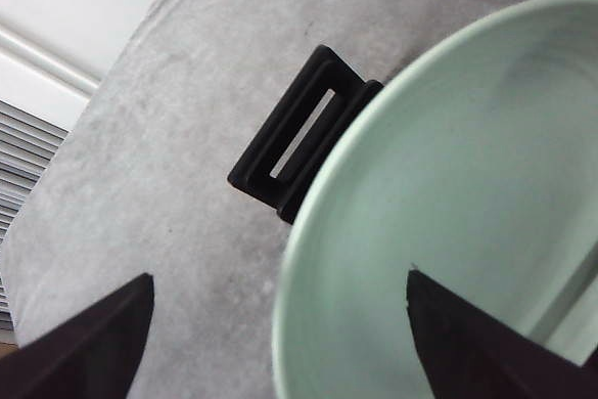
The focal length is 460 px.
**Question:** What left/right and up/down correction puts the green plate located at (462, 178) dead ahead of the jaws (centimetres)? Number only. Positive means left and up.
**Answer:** (-6.6, +1.1)

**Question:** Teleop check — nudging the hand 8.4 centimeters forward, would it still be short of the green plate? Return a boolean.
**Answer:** false

